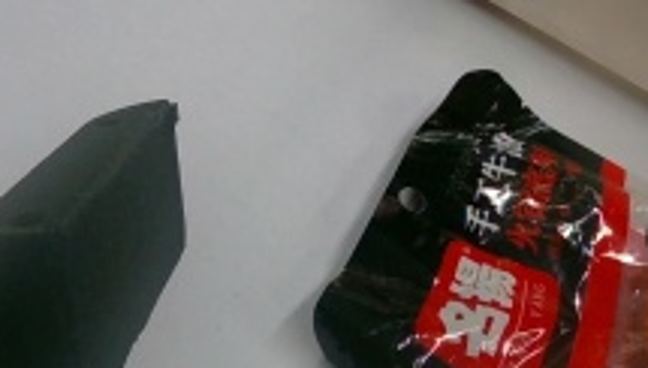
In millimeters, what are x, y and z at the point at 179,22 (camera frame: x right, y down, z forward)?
(-50, -56, 230)

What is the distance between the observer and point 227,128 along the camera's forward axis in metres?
0.201

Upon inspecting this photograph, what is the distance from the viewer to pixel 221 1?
9.53 inches

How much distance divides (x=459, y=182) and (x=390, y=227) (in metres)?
0.031

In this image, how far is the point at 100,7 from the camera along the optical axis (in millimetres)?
227

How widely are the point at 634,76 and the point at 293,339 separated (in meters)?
0.169

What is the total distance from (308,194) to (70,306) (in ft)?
0.388

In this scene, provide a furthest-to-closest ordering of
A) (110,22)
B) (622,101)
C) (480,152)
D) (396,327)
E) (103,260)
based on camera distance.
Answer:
(622,101) → (110,22) → (480,152) → (396,327) → (103,260)

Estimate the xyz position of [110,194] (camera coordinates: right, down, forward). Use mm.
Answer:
(-26, 1, 82)

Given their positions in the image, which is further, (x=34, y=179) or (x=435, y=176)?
(x=435, y=176)

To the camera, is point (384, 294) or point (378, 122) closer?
point (384, 294)

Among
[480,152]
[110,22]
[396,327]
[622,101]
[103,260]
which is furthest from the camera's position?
[622,101]

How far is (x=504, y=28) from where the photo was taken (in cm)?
26.3

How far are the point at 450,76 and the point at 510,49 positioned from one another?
0.036m

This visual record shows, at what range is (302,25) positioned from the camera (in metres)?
0.241

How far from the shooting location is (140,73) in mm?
210

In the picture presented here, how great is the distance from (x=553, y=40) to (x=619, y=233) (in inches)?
4.42

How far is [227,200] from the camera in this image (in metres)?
0.183

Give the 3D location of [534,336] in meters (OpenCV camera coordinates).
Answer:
(0.051, 0.037, 0.156)

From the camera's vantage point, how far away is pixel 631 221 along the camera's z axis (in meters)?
0.184

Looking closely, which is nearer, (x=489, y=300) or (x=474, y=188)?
(x=489, y=300)

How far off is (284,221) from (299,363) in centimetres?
4.1

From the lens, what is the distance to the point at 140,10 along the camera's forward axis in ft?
0.755
